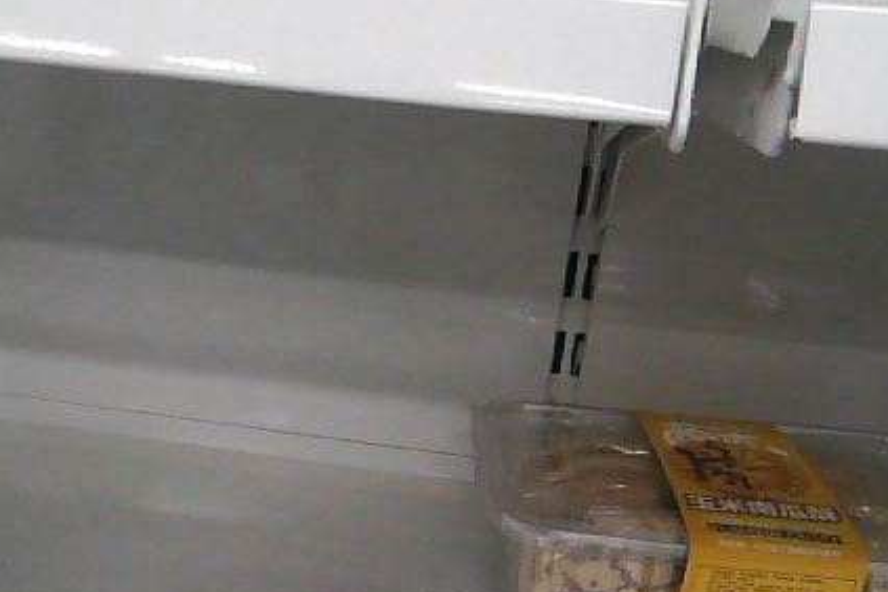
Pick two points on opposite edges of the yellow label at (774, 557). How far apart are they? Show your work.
Actual span ≈ 7.2 cm
Endpoints: (686, 561), (867, 554)
Apparent span = √((867 − 686)² + (561 − 554)²) = 181 px
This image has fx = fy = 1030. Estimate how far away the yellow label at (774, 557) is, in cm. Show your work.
Distance from the camera = focal length × actual span ÷ apparent span = 1030 × 7.2 ÷ 181 = 41.0 cm
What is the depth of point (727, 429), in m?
0.54
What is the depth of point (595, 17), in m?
0.24
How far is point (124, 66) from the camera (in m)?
0.25
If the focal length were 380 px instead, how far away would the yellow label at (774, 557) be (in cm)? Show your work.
Distance from the camera = focal length × actual span ÷ apparent span = 380 × 7.2 ÷ 181 = 15.1 cm
